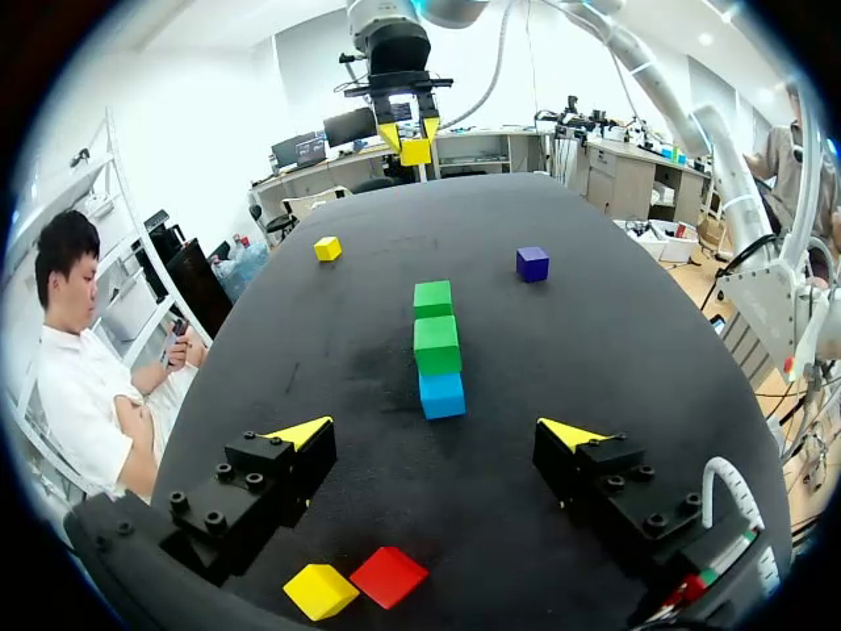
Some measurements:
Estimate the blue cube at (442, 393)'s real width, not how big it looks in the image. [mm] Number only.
30
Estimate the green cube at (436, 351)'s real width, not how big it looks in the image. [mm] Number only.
29
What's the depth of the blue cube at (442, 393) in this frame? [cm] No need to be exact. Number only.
19
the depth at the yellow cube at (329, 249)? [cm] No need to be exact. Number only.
42
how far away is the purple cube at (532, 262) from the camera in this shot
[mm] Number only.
297
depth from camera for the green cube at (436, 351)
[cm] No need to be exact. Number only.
19
